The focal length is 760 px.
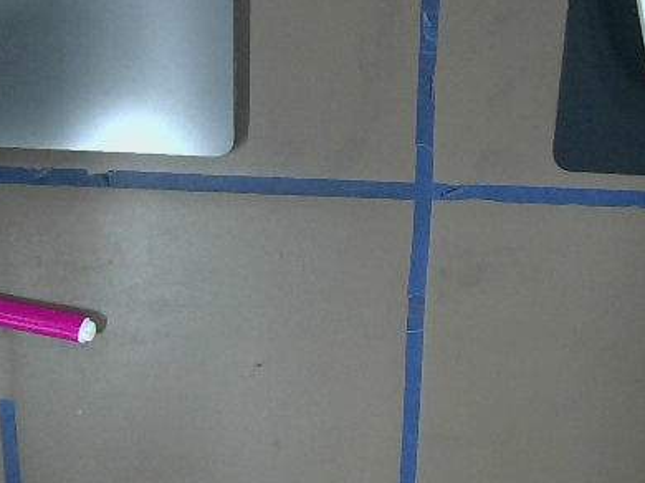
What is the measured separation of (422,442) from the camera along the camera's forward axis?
1.539 feet

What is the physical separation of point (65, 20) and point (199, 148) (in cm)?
9.5

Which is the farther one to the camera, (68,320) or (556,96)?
(68,320)

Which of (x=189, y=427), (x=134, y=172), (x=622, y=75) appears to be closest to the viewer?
(x=622, y=75)

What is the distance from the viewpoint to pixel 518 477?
46.9 centimetres

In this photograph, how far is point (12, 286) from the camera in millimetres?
470

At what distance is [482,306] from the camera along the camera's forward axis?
446 mm

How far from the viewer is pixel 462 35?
0.41 meters

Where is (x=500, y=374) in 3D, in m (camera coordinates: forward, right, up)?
(0.455, 0.108, -0.081)

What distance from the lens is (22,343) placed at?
47.8 cm

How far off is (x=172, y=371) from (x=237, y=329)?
1.89 inches

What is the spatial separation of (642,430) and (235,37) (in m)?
0.34

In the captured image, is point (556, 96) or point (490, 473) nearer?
point (556, 96)

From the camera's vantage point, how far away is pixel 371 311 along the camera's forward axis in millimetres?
453

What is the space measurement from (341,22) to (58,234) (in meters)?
0.20

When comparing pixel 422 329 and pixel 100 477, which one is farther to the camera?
pixel 100 477

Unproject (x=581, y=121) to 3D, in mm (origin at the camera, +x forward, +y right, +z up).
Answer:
(417, 145, 67)

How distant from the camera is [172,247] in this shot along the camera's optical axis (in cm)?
45.5

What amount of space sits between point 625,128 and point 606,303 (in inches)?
4.08

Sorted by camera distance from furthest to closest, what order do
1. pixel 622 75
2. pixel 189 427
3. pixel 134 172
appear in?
pixel 189 427 → pixel 134 172 → pixel 622 75

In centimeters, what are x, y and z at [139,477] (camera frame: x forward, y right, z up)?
(49.1, -11.4, -14.8)

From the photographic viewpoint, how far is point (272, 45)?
0.42 metres

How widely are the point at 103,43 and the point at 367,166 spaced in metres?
0.16
